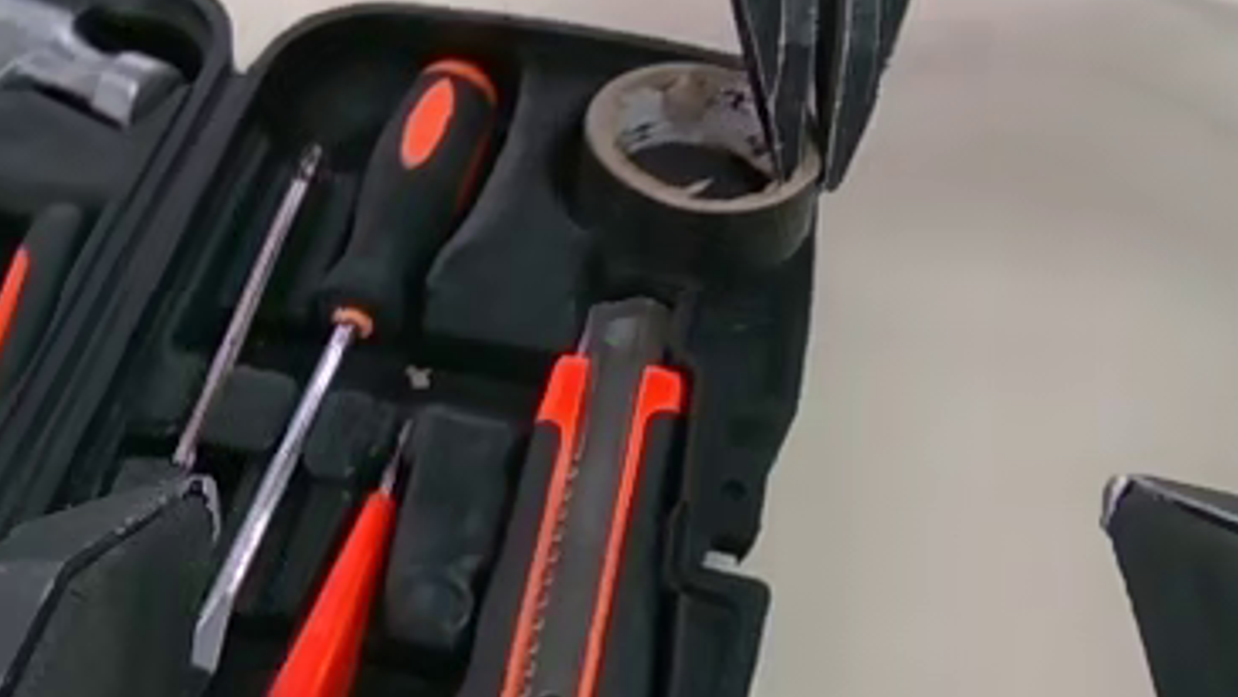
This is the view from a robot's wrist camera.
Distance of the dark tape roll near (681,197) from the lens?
Approximately 11.3in
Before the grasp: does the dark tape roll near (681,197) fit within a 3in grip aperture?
Yes
